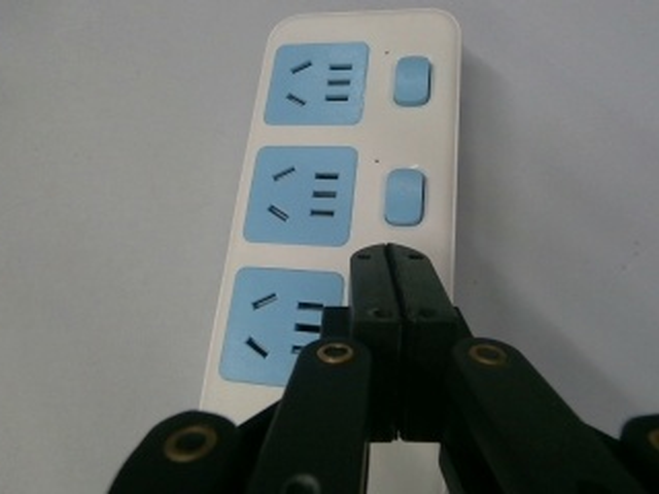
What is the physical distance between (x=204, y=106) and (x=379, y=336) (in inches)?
6.29

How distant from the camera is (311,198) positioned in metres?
0.141

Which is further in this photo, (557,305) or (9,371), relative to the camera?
(9,371)

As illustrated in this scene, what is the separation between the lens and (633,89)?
16.1 centimetres

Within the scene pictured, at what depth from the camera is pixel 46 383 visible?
174 mm

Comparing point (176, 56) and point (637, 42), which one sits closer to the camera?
point (637, 42)

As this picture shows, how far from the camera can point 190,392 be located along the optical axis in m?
0.161

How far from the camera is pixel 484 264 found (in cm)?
15.4

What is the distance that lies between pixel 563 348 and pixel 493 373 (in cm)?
9.3

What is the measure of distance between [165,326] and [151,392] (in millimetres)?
24

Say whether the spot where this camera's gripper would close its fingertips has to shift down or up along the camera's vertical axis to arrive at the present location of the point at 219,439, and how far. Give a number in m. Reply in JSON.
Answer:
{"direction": "down", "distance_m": 0.018}

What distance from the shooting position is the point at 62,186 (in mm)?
202

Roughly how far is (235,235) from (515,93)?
119 millimetres

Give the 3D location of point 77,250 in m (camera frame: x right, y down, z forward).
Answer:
(-0.106, 0.001, 0.190)

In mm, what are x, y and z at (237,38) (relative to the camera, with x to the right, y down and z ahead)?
(-42, -96, 207)

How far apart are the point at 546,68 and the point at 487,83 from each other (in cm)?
2.3

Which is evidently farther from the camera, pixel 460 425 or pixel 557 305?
pixel 557 305

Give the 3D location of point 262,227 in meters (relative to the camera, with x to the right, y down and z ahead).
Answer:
(-0.021, -0.006, 0.141)

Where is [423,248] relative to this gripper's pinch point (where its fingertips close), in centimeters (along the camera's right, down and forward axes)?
(1.6, -0.6, 1.8)

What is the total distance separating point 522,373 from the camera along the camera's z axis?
65mm

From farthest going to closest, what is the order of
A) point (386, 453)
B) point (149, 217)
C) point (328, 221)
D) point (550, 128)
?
point (149, 217) → point (550, 128) → point (328, 221) → point (386, 453)

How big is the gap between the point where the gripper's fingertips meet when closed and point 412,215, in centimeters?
2.9

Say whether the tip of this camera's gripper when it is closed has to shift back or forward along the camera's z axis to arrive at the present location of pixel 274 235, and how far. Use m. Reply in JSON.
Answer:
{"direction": "forward", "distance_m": 0.027}

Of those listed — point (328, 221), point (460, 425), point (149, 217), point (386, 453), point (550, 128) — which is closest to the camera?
point (460, 425)

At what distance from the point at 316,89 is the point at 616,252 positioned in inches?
4.52

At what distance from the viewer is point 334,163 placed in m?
0.143

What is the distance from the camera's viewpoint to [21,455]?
0.548ft
